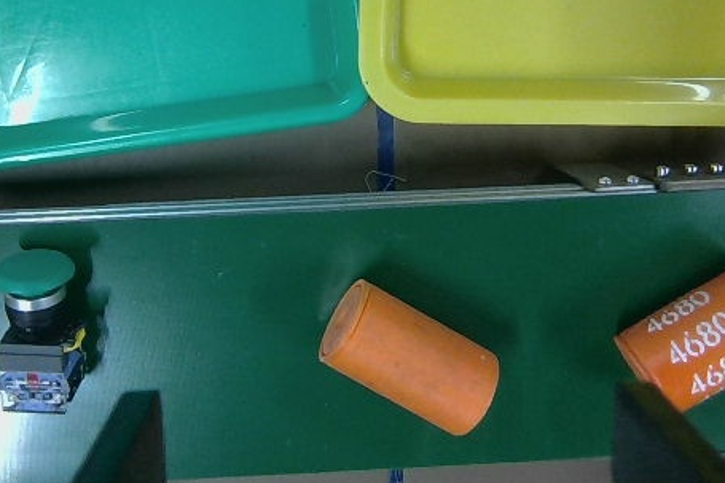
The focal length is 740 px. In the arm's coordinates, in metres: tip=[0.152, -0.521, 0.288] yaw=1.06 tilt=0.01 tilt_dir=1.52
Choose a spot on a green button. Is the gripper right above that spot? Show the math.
Green button: at (32, 271)
Going straight down, the gripper lands at: (347, 202)
Error right in the image ≈ -0.161 m
Error up in the image ≈ -0.030 m
Image right, in the arm's axes = (cos(yaw), sin(yaw)) = (cos(1.06), sin(1.06)) = (0.489, 0.872)
Image up, in the arm's axes = (-sin(yaw), cos(yaw)) = (-0.872, 0.489)
Move = error right × image right + error up × image up = -0.161 × (0.489, 0.872) + (-0.030) × (-0.872, 0.489) = (-0.053, -0.155) m
New position = tip + move = (0.152, -0.521) + (-0.053, -0.155) = (0.099, -0.676) m
Distance to move = √((-0.053)² + (-0.155)²) = 0.164 m
Lined up (within 0.02 m)? 0.164 ≥ 0.02, so no
